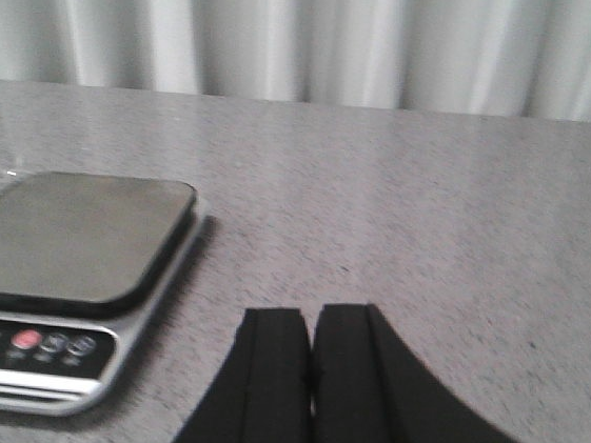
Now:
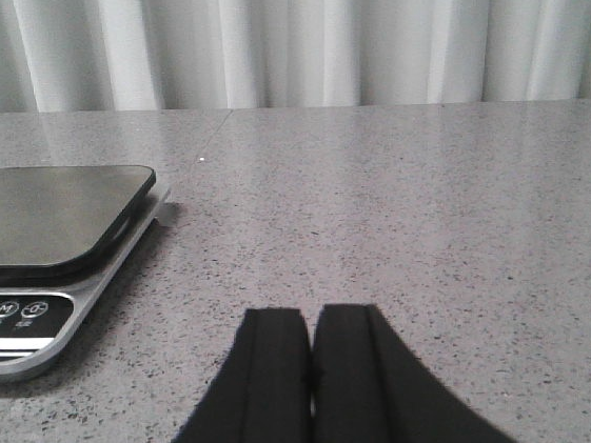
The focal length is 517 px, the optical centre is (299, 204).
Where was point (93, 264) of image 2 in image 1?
[135, 299]
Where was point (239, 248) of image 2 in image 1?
[271, 280]
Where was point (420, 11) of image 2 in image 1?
[473, 17]
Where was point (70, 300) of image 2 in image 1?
[113, 337]
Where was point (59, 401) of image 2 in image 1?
[101, 440]
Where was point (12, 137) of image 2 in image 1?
[55, 115]
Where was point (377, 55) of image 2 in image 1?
[423, 57]
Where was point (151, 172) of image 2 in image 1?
[191, 191]
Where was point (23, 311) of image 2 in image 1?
[71, 347]
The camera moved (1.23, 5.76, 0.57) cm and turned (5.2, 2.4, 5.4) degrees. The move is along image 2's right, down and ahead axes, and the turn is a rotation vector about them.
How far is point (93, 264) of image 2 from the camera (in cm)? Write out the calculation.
Match in image 1: (135, 299)
Lens distortion: small
Corrected for the turn = (135, 299) rotated by (-5.2, -2.4, -5.4) degrees = (119, 367)
Parallax in y = 367 - 264 = 103 px
Pixels from centre = 367 - 204 = 163 px
Depth = (focal length * move down - pixels from centre * move ahead) / parallax = (517 * 5.76 - 163 * 0.57) / 103 = (2977.92 - 92.91) / 103 = 2885.01 / 103 = 28.0 cm
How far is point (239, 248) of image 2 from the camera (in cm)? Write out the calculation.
Match in image 1: (271, 280)
Lens distortion: small
Corrected for the turn = (271, 280) rotated by (-5.2, -2.4, -5.4) degrees = (258, 332)
Parallax in y = 332 - 248 = 84 px
Pixels from centre = 332 - 204 = 128 px
Depth = (focal length * move down - pixels from centre * move ahead) / parallax = (517 * 5.76 - 128 * 0.57) / 84 = (2977.92 - 72.96) / 84 = 2904.96 / 84 = 34.6 cm
